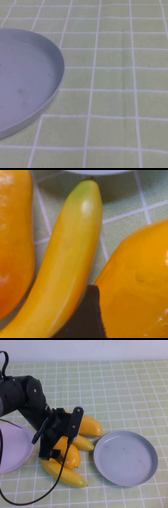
The spot at [125, 4] — depth? Tell me briefly.
Answer:
48.3 cm or so.
Let me know the depth of the spot at [76, 2]. Tell me briefly.
Answer:
Estimated at 49.6 cm.
The spot at [82, 11] or the spot at [61, 134]: which one is nearer the camera? Tell me briefly.
Answer:
The spot at [61, 134], by the look of it.
Depth order question: does the spot at [112, 133] come after the spot at [85, 19] going away from the camera?
Answer:
No.
If you stretched a string from the spot at [61, 134] straight to the spot at [125, 4], how long would it be? Answer in a sentence.
Answer:
That's roughly 27.4 cm.
Could you estimate how far the spot at [102, 27] is from the camera? Tell me briefly.
Answer:
Close to 43.5 cm.
